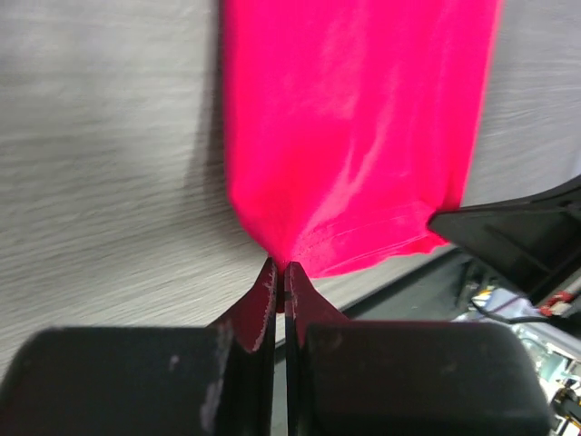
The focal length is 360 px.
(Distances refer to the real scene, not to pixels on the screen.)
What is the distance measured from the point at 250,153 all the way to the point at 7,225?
0.305 ft

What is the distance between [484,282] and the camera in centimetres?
46.4

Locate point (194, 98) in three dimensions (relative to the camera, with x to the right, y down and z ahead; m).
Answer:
(-0.038, -0.048, 0.141)

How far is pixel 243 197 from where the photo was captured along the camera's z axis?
16.7cm

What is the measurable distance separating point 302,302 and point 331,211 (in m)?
0.117

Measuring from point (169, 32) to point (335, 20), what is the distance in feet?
0.266

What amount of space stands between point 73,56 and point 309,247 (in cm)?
13.8

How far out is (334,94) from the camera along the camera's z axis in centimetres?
18.3

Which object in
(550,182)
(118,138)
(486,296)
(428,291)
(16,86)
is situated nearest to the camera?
(16,86)

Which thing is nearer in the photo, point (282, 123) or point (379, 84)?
point (282, 123)

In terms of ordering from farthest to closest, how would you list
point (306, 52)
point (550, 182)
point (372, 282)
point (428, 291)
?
point (550, 182) > point (428, 291) > point (372, 282) > point (306, 52)

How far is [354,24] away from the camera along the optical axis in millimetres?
175

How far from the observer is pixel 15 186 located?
0.114 metres

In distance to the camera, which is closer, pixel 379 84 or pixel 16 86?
pixel 16 86

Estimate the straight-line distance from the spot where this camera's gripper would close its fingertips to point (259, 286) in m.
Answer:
0.044

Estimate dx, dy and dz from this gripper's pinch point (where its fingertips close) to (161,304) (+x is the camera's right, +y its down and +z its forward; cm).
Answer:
(-5.8, 2.2, 1.8)

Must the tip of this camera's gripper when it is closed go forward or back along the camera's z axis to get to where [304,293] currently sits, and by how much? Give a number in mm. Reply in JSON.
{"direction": "back", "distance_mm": 50}

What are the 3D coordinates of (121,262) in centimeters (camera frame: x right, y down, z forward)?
(-7.1, 1.8, 14.7)

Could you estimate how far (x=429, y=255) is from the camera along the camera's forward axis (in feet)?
1.151

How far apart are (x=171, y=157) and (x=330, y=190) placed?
88 mm

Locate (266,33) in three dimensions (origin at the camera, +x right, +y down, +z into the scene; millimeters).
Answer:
(-10, -78, 148)

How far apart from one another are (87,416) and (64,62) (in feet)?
0.386

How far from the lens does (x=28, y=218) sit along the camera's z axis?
0.120 metres

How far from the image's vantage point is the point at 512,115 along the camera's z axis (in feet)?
1.144

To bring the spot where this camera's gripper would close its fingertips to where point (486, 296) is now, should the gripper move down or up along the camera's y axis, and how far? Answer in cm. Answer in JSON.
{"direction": "down", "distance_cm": 8.7}

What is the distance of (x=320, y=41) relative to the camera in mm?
167

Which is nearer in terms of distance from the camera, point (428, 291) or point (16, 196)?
point (16, 196)
